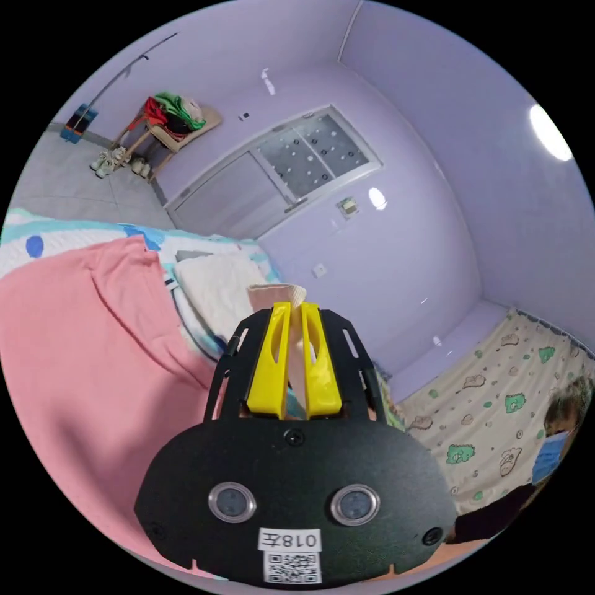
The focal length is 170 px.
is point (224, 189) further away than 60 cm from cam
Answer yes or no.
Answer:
Yes
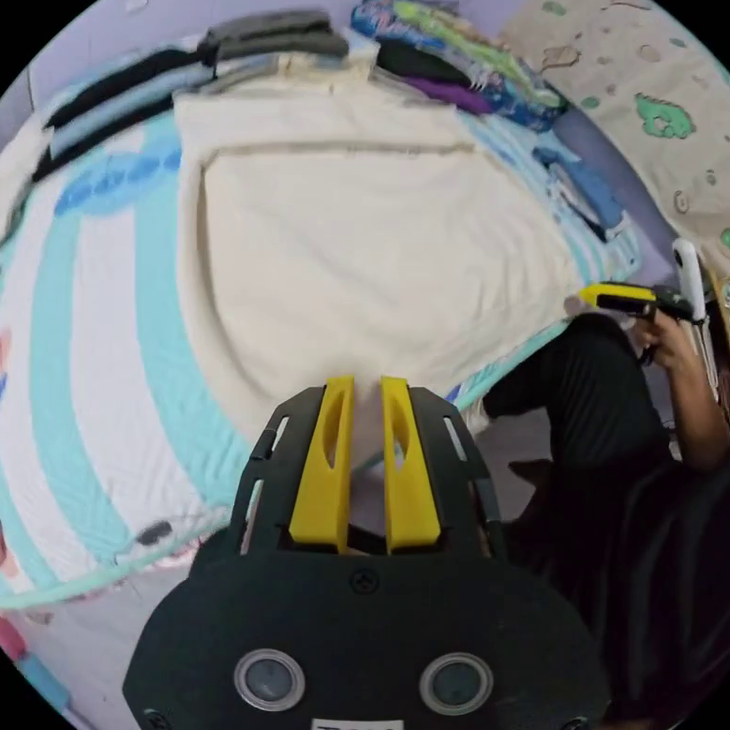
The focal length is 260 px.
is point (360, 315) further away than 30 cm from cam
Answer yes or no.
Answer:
No
